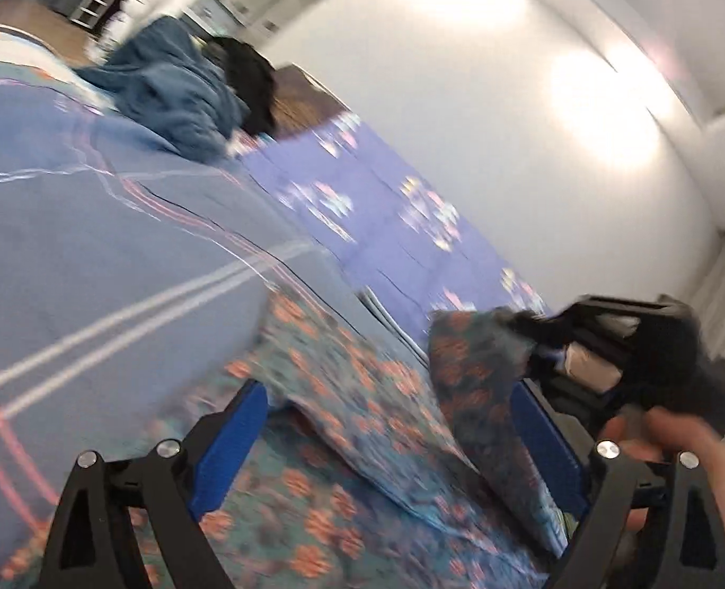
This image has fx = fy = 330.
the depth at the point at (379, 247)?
106.6 centimeters, roughly.
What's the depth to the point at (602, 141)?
About 128.6 centimeters.
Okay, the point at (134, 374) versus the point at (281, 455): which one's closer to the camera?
The point at (134, 374) sits closer.
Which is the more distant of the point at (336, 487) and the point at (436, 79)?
Looks like the point at (436, 79).
